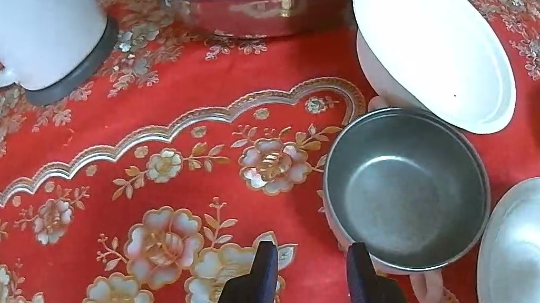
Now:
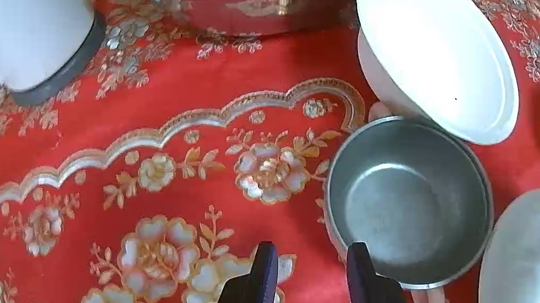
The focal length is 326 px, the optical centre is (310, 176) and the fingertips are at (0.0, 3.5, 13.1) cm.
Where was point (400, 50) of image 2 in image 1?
[398, 48]
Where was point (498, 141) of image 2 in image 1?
[495, 130]
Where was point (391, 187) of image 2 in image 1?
[390, 177]
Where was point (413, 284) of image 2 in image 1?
[412, 268]
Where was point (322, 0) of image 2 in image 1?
[322, 1]
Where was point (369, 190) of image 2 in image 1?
[368, 180]
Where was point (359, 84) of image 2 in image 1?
[359, 81]
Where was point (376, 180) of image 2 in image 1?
[376, 171]
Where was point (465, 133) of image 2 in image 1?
[462, 124]
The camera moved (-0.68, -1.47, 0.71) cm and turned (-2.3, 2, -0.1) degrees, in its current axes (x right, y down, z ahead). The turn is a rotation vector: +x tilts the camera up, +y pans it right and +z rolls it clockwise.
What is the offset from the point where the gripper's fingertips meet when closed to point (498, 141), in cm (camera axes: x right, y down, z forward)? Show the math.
Same point in image 1: (495, 130)
Lens distortion: significant, but it mostly cancels in the depth
Without the rotation = (495, 130) rotated by (2.3, -2, 0.1) degrees = (481, 118)
Parallax in y = 118 - 141 = -23 px
Pixels from centre = 118 - 176 = -58 px
Depth = (focal length × move down - pixels from centre × move ahead) / parallax = (326 × (-1.47) - (-58) × 0.71) / (-23) = (-479.22 - (-41.18)) / (-23) = -438.04 / (-23) = 19.0 cm
Right of the camera ≈ 12.6 cm
Down from the camera ≈ -2.3 cm
From the fingertips = (right, down, depth) - fingertips = (12.6, -2.3, 19.0) - (0.0, 3.5, 13.1) = (12.6, -5.8, 5.9) cm
Is that point where the fingertips would close? no
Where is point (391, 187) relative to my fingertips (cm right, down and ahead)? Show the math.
Same point in image 1: (390, 177)
Lens distortion: small
Without the rotation = (390, 177) rotated by (2.3, -2, 0.1) degrees = (378, 164)
Parallax in y = 164 - 187 = -23 px
Pixels from centre = 164 - 176 = -12 px
Depth = (focal length × move down - pixels from centre × move ahead) / parallax = (326 × (-1.47) - (-12) × 0.71) / (-23) = (-479.22 - (-8.52)) / (-23) = -470.7 / (-23) = 20.5 cm
Right of the camera = (x - centre x) × depth / focal length = (391 - 310) × 20.5 / 326 = 5.1 cm
Down from the camera = (y - centre y) × depth / focal length = (187 - 176) × 20.5 / 326 = 0.7 cm
From the fingertips = (right, down, depth) - fingertips = (5.1, 0.7, 20.5) - (0.0, 3.5, 13.1) = (5.1, -2.8, 7.4) cm
Is that point where the fingertips would close? no
